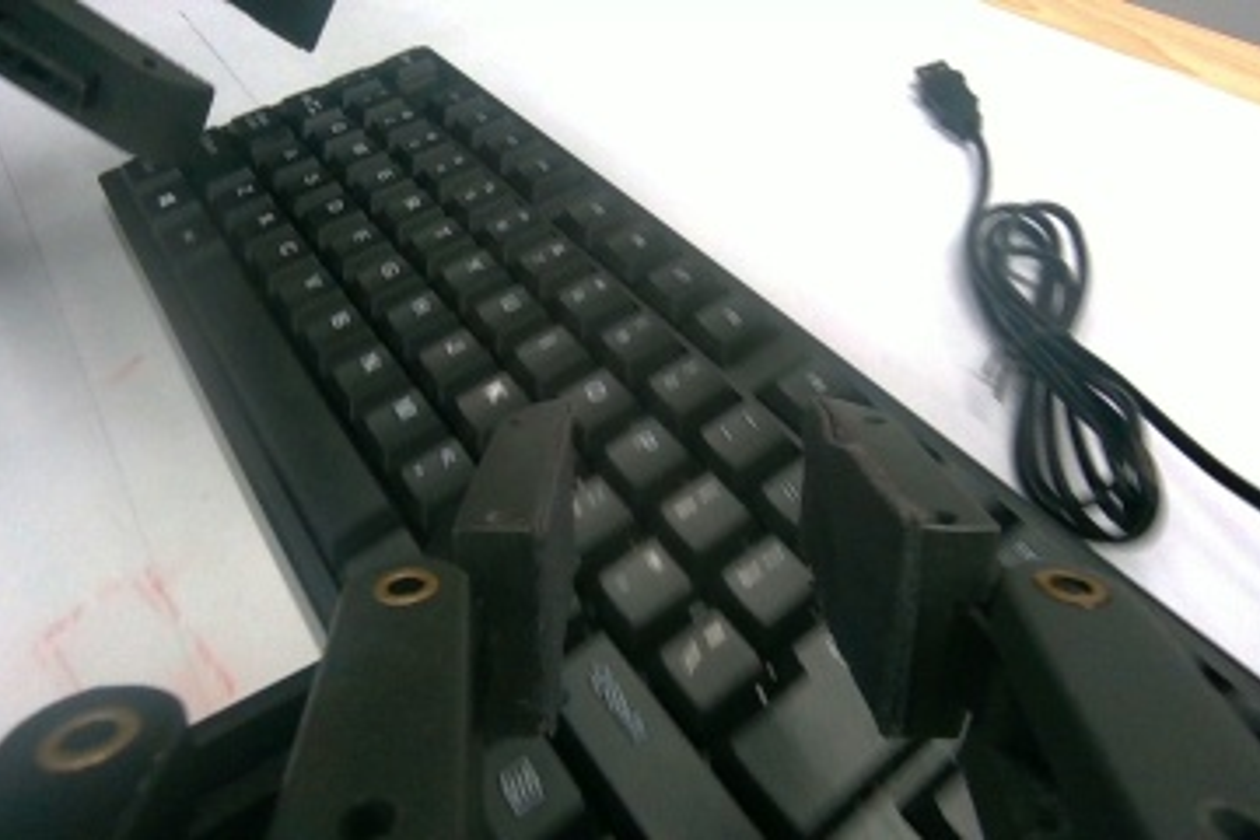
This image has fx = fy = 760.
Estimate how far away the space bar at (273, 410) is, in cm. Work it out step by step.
Real span ≈ 1.6 cm
Edge pixels: (252, 423), (313, 389)
Apparent span = √((313 - 252)² + (423 - 389)²) = 70 px
Depth = focal length · real span / apparent span = 760 · 1.6 / 70 = 17.4 cm
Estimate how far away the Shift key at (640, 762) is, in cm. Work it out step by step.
Real span ≈ 1.5 cm
Edge pixels: (606, 789), (681, 731)
Apparent span = √((681 - 606)² + (789 - 731)²) = 95 px
Depth = focal length · real span / apparent span = 760 · 1.5 / 95 = 12.0 cm
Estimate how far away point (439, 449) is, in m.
0.168
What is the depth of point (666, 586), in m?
0.144
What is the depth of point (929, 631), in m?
0.074
